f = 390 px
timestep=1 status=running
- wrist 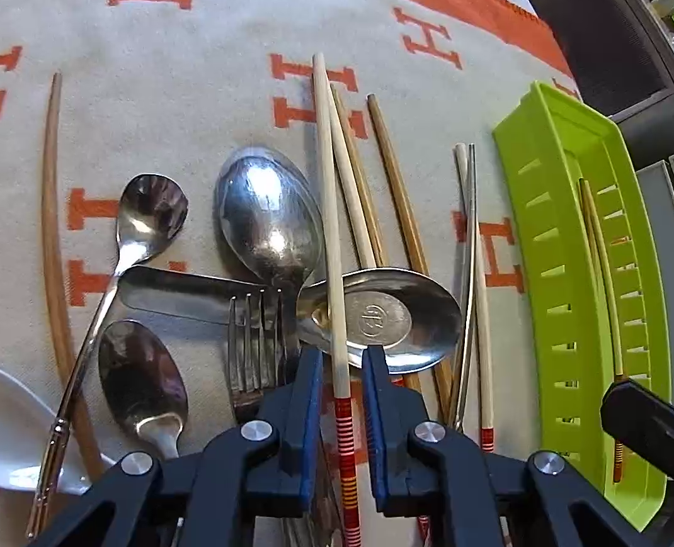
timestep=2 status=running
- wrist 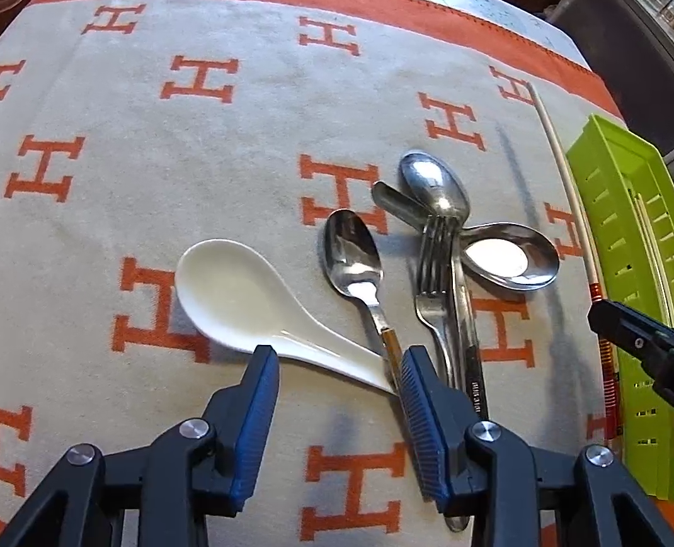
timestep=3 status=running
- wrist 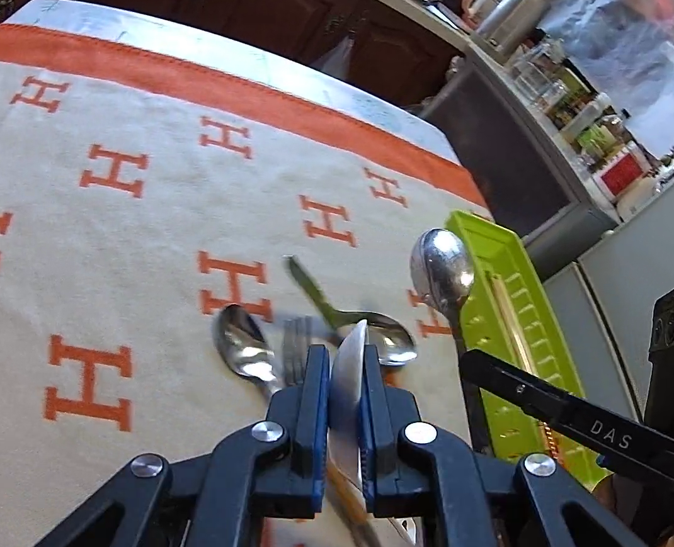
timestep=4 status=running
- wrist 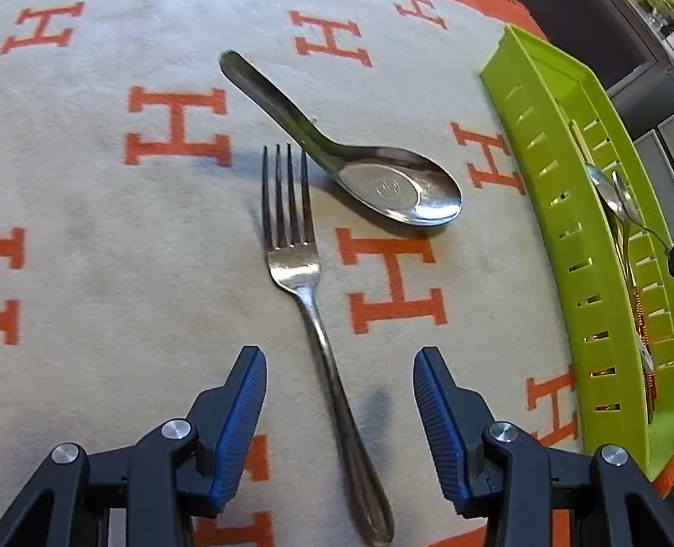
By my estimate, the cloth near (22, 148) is 4.7 inches from the camera.
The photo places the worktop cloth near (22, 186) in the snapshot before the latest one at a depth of 7.2 inches.
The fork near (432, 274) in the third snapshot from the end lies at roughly 7.8 inches from the camera.
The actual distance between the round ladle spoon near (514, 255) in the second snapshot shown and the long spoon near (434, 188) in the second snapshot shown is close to 2.4 inches.
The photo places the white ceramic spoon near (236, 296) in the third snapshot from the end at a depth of 6.2 inches.
